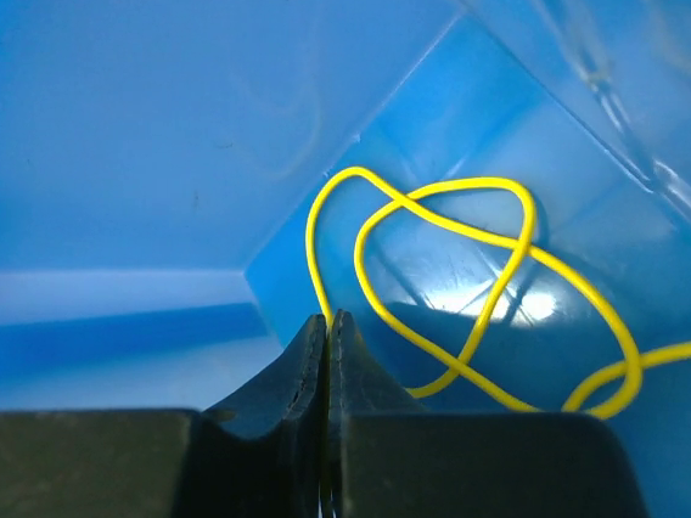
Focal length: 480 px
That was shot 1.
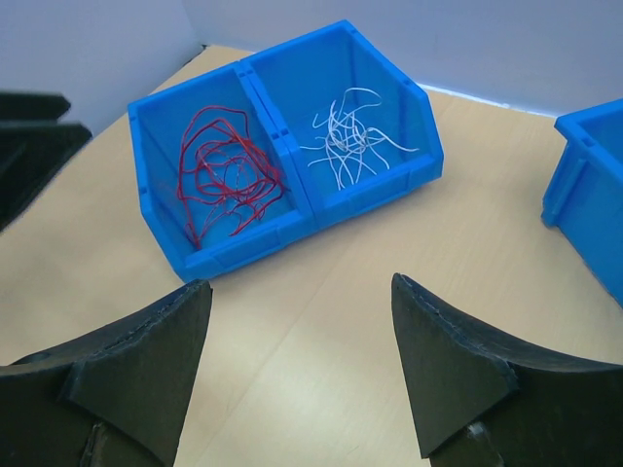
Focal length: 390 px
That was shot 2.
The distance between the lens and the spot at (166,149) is 51 centimeters.
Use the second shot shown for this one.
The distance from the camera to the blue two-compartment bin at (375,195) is 41 centimeters.
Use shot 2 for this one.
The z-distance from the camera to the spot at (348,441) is 32 centimeters.
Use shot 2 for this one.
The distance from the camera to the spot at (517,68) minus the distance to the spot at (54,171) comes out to 23 centimeters.
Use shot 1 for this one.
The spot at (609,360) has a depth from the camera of 12 centimeters.
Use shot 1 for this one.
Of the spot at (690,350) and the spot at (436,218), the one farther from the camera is the spot at (436,218).
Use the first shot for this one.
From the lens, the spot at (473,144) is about 15 centimeters away.
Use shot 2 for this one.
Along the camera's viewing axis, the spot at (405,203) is 45 centimeters out.
